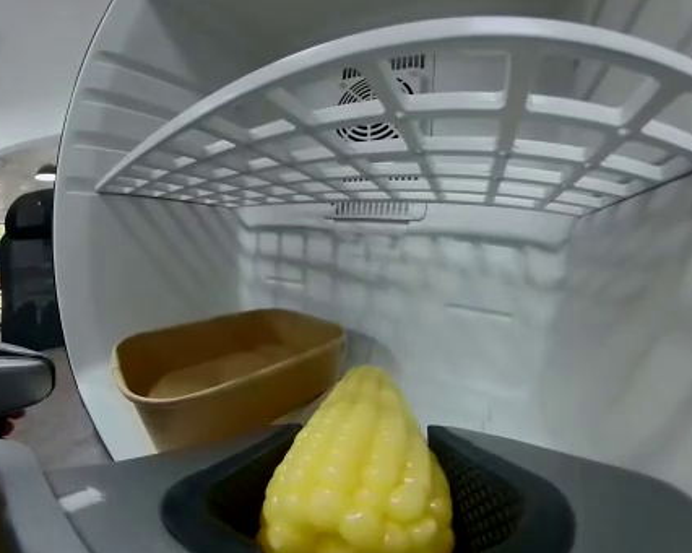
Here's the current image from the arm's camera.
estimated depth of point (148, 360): 16.3 centimeters.
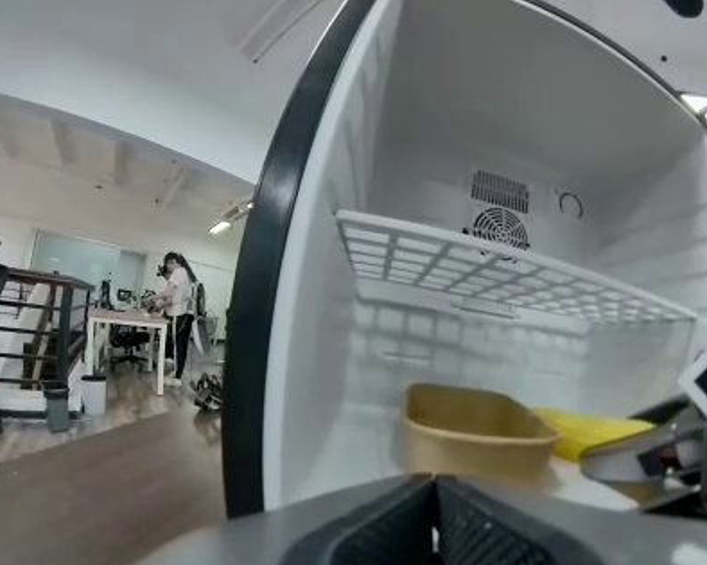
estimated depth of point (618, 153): 25.5 centimeters.
